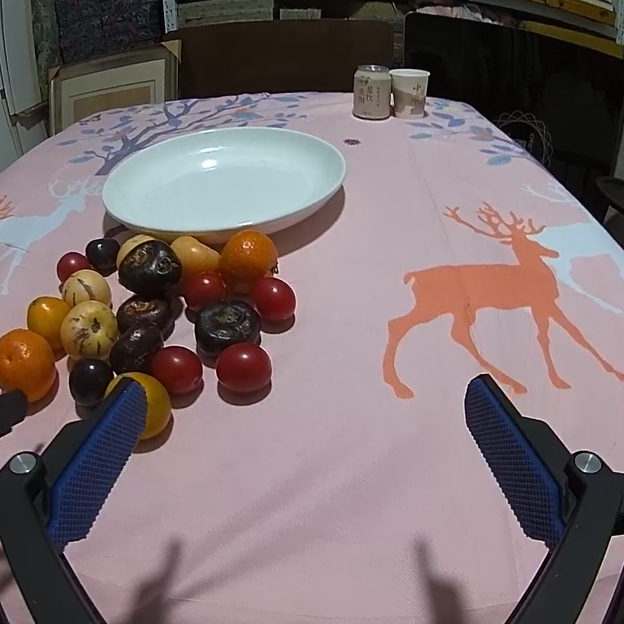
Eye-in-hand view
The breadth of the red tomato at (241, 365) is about 32 mm.
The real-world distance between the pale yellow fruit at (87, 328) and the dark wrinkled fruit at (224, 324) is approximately 89 mm.
